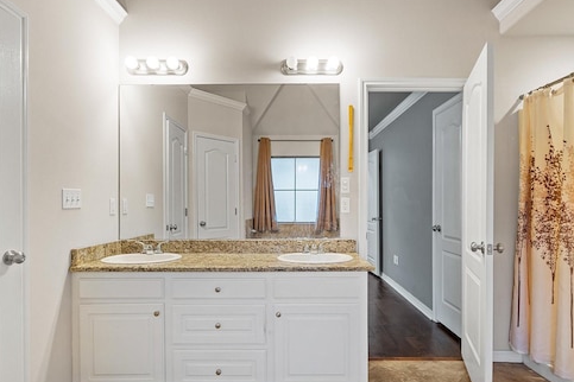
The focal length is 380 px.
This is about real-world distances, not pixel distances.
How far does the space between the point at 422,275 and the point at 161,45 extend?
10.7ft

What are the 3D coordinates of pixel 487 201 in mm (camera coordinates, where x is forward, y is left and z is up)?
(1942, -1014, -52)

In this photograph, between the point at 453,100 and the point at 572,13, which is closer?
the point at 572,13

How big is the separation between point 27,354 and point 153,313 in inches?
23.3

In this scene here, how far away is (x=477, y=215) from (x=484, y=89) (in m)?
0.68

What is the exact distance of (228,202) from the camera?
262 centimetres

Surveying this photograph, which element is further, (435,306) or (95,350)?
(435,306)

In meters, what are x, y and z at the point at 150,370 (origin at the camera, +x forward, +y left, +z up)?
(2.09, 0.76, -1.01)

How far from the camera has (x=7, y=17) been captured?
1644 millimetres

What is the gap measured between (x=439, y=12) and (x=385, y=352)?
245 cm

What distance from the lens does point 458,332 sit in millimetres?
3126

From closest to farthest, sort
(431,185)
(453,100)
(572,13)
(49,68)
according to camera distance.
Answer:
(49,68)
(572,13)
(453,100)
(431,185)

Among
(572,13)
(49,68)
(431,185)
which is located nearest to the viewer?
(49,68)

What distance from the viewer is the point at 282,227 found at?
263 cm

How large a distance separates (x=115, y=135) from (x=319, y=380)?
2020 millimetres

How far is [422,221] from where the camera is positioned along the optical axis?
4025mm

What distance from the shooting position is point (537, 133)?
2432 mm

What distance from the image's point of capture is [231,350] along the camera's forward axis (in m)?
2.10

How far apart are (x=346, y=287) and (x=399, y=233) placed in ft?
9.54

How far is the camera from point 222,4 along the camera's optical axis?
266 centimetres

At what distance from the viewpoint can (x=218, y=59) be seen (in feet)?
8.76

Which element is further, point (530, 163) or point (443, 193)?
point (443, 193)

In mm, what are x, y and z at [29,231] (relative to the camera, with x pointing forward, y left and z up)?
(1739, 1195, -191)
